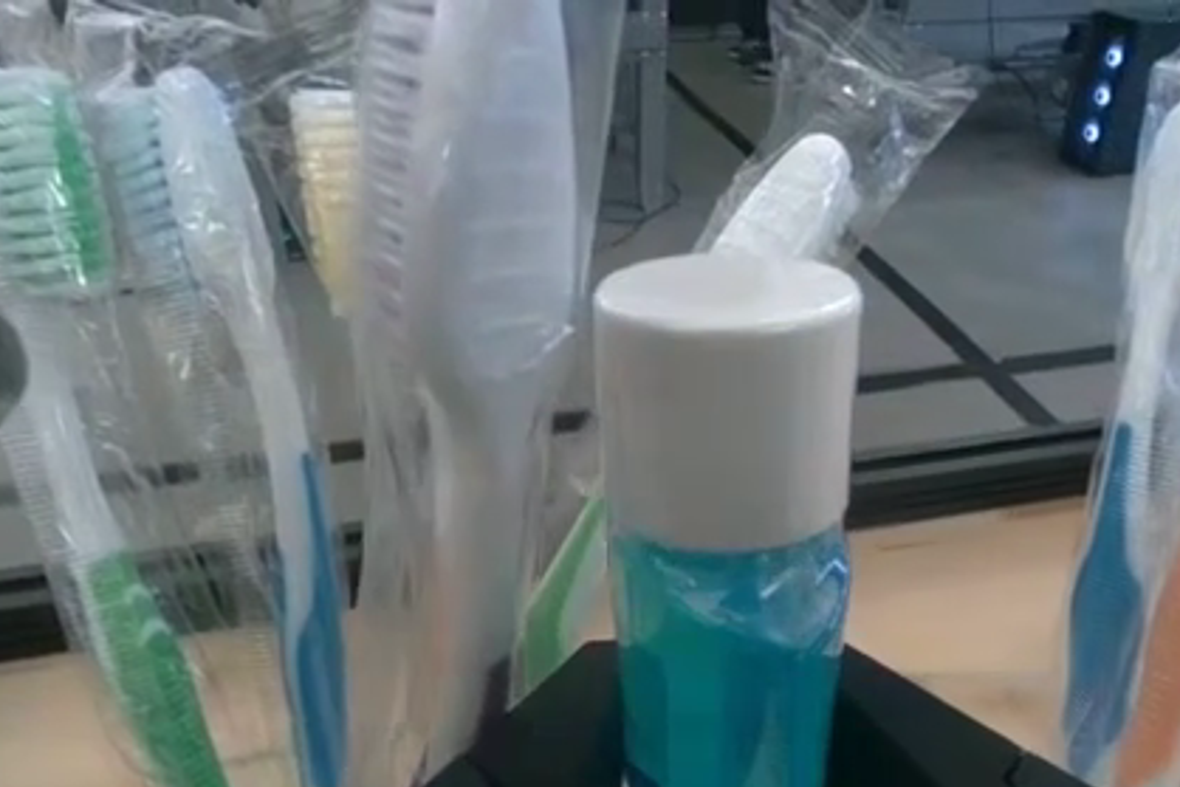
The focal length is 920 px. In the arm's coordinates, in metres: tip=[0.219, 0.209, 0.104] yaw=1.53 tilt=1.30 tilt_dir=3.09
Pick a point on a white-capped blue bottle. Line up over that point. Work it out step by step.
White-capped blue bottle: at (721, 709)
Where the gripper would land: (719, 675)
Gap right in the image ≈ -0.003 m
Gap up in the image ≈ -0.024 m
Image right, in the arm's axes = (cos(yaw), sin(yaw)) = (cos(1.53), sin(1.53)) = (0.041, 0.999)
Image up, in the arm's axes = (-sin(yaw), cos(yaw)) = (-0.999, 0.041)
Move = gap right · image right + gap up · image up = -0.003 · (0.041, 0.999) + (-0.024) · (-0.999, 0.041) = (0.024, -0.004) m
New position = tip + move = (0.219, 0.209) + (0.024, -0.004) = (0.243, 0.205) m
Length of the move = √(0.024² + (-0.004)²) = 0.024 m
Lined up before the move (within 0.02 m)? 0.024 ≥ 0.02, so no
